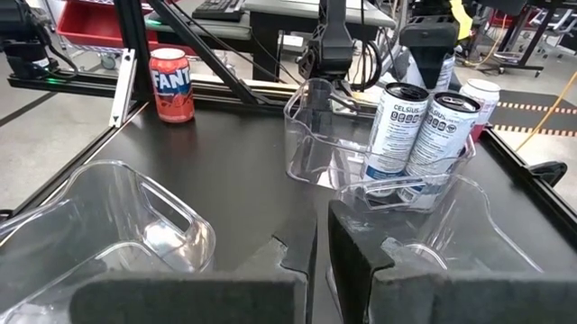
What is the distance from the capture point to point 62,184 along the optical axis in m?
0.40

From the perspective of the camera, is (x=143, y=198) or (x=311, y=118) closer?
(x=143, y=198)

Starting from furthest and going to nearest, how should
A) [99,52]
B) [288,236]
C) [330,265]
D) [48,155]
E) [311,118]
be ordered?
[99,52] → [48,155] → [311,118] → [330,265] → [288,236]

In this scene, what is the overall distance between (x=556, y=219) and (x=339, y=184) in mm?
336

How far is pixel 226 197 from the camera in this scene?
0.41 m

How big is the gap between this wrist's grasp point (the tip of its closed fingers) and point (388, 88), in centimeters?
25.9

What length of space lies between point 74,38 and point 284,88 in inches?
98.64

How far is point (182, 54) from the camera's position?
1.648 ft

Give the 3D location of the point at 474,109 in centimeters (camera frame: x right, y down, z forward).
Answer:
(21.8, -6.5, 34.7)

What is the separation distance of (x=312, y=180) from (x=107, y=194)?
272 millimetres

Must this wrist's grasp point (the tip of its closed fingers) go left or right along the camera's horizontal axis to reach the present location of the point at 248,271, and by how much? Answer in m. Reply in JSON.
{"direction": "left", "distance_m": 0.019}

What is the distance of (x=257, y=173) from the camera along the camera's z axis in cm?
46.0

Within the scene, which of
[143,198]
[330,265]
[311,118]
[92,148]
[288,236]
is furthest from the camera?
[311,118]

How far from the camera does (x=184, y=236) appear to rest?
27.3 cm

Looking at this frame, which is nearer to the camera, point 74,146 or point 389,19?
point 389,19

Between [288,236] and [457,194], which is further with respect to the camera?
[457,194]

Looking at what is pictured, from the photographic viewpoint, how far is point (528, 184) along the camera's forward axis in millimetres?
500

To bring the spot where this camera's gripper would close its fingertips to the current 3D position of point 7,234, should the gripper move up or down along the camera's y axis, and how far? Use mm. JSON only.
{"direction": "down", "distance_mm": 39}

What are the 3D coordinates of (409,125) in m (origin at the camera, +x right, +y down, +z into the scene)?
(0.135, -0.044, 0.336)

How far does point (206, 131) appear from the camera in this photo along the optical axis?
539 mm

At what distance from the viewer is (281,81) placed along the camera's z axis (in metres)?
0.90

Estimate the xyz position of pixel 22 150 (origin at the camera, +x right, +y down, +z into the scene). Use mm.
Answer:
(-1712, -83, 1827)

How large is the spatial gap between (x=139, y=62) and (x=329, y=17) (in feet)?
1.20

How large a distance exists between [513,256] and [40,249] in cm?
44.6

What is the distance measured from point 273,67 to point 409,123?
70.2cm

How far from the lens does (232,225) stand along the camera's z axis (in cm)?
37.1

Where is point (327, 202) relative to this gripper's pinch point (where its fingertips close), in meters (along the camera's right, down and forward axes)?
(0.040, 0.037, 0.314)
